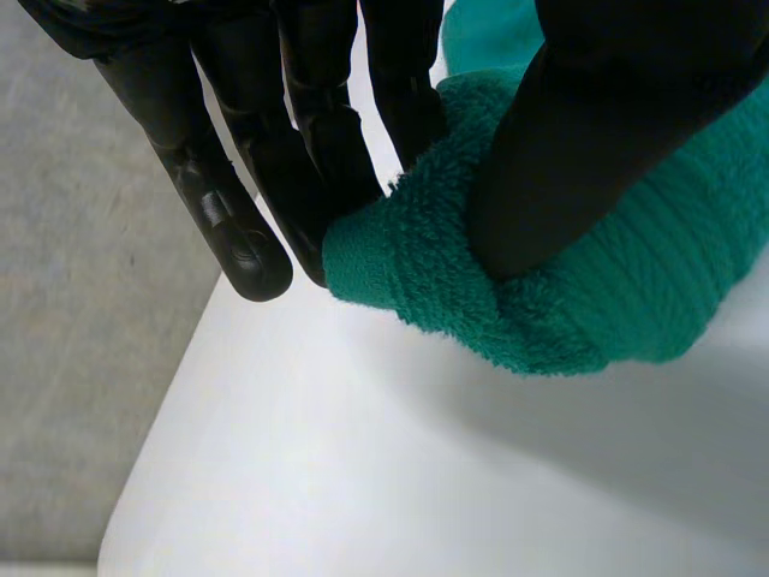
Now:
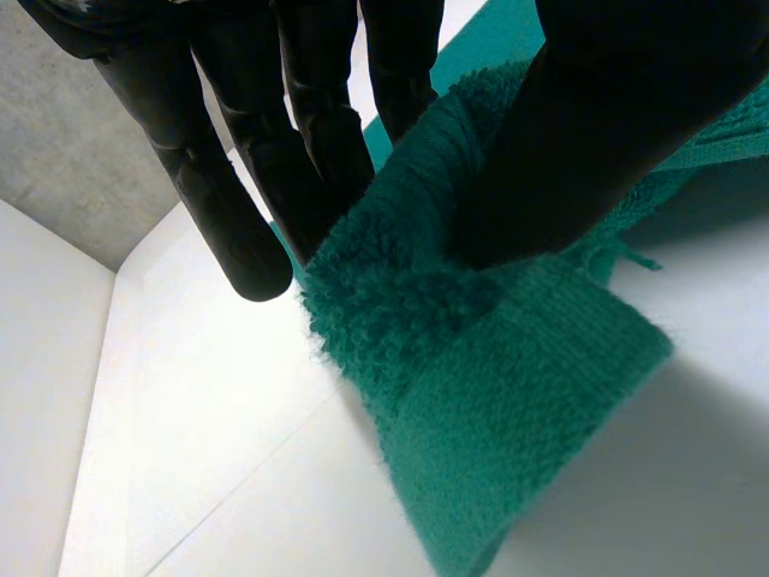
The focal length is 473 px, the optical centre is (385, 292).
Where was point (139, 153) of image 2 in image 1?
[76, 428]
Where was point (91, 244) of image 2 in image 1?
[56, 549]
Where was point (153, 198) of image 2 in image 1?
[109, 466]
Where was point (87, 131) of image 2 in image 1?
[8, 437]
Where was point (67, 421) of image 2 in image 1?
out of view
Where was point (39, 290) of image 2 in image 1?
out of view
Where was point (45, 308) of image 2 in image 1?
out of view
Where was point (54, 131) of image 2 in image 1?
out of view
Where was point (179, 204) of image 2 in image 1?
[140, 459]
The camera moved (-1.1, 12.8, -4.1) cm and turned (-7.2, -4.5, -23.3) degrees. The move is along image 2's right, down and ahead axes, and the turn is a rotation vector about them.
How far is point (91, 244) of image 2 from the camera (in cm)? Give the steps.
Match in image 1: (56, 549)
Lens distortion: small
Corrected for the turn = (56, 549) rotated by (7.2, 4.5, 23.3) degrees = (64, 340)
Disparity in y = 340 - 244 = 96 px
Pixels from centre = 340 - 292 = 48 px
Depth = (focal length × move down - pixels from centre × move ahead) / disparity = (473 × 12.8 - 48 × (-4.1)) / 96 = (6054.4 - (-196.8)) / 96 = 6251.2 / 96 = 65.1 cm
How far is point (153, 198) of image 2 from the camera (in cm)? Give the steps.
Match in image 1: (109, 466)
Lens distortion: small
Corrected for the turn = (109, 466) rotated by (7.2, 4.5, 23.3) degrees = (130, 290)
Disparity in y = 290 - 198 = 92 px
Pixels from centre = 290 - 292 = -2 px
Depth = (focal length × move down - pixels from centre × move ahead) / disparity = (473 × 12.8 - (-2) × (-4.1)) / 92 = (6054.4 - 8.2) / 92 = 6046.2 / 92 = 65.7 cm
